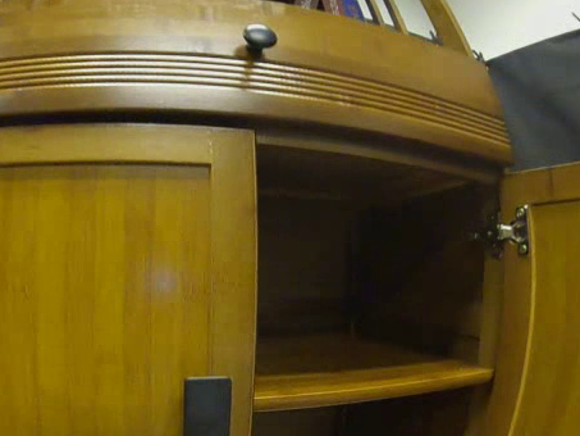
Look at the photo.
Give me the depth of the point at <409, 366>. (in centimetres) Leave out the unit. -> 40.1
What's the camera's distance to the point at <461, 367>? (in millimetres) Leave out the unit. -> 390
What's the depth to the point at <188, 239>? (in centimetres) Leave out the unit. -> 27.4
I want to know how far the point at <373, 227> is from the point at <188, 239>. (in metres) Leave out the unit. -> 0.421
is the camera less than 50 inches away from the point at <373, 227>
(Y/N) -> Y
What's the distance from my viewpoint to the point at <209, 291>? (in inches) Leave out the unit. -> 10.8
